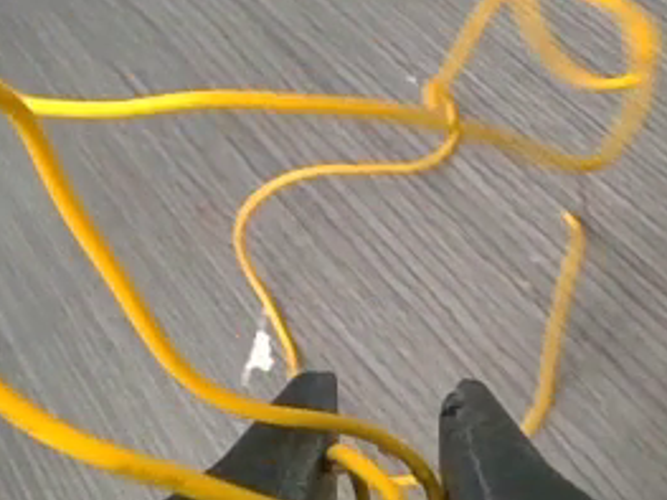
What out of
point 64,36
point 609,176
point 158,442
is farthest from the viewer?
point 64,36

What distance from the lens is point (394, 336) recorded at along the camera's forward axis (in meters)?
0.269

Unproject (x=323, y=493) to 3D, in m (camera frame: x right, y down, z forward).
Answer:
(-0.001, 0.029, 0.131)

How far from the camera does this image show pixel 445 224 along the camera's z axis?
272 millimetres

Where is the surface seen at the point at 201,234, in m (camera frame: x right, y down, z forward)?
(-0.037, -0.004, 0.320)

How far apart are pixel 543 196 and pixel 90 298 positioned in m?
0.148

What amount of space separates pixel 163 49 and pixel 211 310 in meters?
0.100

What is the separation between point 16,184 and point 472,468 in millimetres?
302

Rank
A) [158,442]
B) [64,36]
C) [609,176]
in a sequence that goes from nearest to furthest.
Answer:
1. [609,176]
2. [158,442]
3. [64,36]

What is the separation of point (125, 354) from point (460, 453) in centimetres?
21.9

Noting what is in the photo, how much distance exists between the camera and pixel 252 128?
1.061 ft

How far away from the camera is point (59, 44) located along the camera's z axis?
1.295 ft

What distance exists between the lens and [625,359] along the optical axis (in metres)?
0.232

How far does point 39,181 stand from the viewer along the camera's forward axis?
1.221 feet

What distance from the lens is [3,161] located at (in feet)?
1.272

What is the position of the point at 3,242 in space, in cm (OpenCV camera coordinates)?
(-10.8, -0.2, 37.2)

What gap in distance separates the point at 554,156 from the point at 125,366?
0.138 metres

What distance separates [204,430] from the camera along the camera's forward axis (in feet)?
0.962

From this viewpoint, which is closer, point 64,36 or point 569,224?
point 569,224

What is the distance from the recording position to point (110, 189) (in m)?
0.350

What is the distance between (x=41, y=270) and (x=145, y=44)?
81 mm
